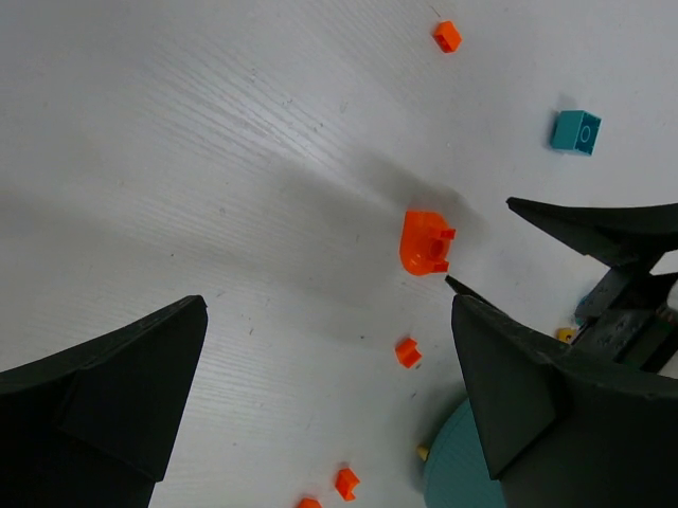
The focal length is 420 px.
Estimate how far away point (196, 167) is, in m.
0.202
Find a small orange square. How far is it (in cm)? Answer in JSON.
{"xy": [448, 37], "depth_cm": 25.7}
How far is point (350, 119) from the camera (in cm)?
24.1
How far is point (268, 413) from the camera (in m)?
0.266
